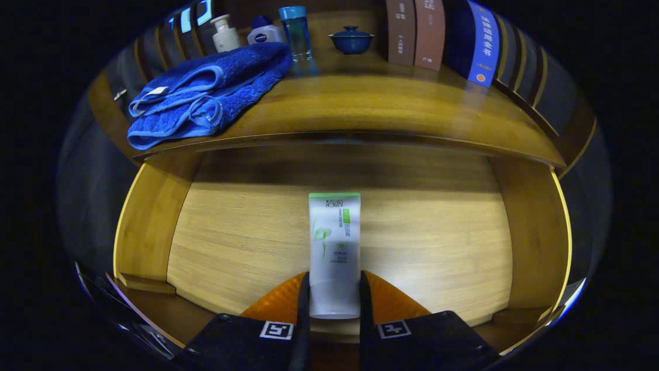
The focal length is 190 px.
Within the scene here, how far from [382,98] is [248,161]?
217 millimetres

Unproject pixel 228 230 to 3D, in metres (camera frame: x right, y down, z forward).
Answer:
(-0.131, 0.064, 0.216)

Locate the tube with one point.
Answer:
[334, 254]

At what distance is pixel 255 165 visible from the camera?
10.46 inches

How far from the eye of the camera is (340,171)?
24.2 centimetres

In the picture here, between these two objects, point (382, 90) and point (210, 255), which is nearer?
point (382, 90)

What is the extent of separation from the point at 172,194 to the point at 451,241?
0.388m

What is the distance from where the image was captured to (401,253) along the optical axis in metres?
0.179

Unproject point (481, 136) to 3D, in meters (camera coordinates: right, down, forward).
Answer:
(0.112, -0.045, 0.105)

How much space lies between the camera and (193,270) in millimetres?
188

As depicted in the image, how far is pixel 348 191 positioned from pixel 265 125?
133mm

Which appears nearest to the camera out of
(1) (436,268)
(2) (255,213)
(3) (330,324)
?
(3) (330,324)

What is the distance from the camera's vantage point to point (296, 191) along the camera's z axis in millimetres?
235

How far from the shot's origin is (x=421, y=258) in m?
0.172

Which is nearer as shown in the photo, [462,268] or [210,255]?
[462,268]

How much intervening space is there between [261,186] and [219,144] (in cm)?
12.3

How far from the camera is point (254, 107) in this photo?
0.148 meters

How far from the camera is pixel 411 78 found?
16.5cm
